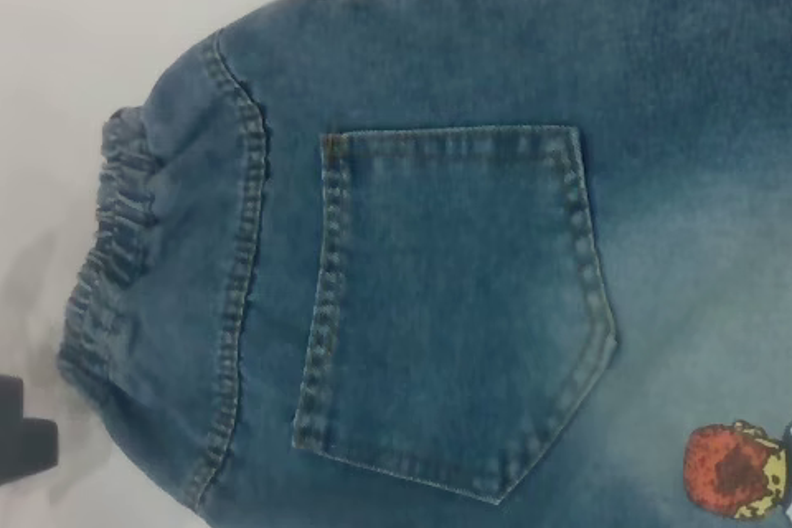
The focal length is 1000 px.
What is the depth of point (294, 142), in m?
0.396
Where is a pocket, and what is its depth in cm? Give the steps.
Pixel: (464, 335)
Edges: (444, 487), (480, 128)
Apparent size = √((480 − 444)² + (487 − 128)²) = 361 px
True size ≈ 12.2 cm
Depth = focal length × true size / apparent size = 1000 × 12.2 / 361 = 33.8 cm
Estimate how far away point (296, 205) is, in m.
0.396
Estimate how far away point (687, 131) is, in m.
0.292
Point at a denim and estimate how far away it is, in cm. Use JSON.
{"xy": [461, 231], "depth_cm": 34.6}
